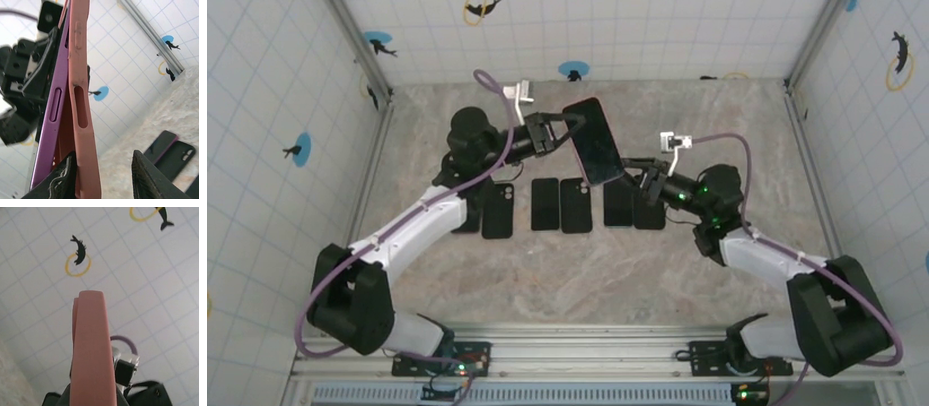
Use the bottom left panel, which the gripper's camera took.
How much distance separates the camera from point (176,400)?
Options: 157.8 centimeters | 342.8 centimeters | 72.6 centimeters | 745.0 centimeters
72.6 centimeters

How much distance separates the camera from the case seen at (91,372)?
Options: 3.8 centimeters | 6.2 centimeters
6.2 centimeters

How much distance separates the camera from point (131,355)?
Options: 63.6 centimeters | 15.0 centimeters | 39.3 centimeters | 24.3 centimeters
24.3 centimeters

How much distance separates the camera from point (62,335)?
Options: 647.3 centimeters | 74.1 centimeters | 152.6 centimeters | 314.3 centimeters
74.1 centimeters

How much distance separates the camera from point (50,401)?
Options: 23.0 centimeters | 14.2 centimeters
23.0 centimeters

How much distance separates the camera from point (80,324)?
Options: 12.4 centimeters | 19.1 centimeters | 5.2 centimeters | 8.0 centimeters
8.0 centimeters

